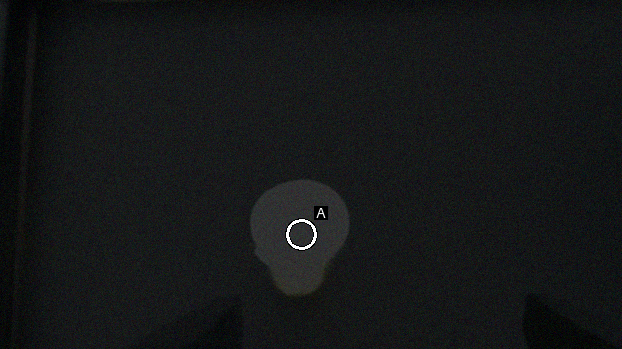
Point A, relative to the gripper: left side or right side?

left

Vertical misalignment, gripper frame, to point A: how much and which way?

up 0.8 centimeters

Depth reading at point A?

roughly 14.0 centimeters

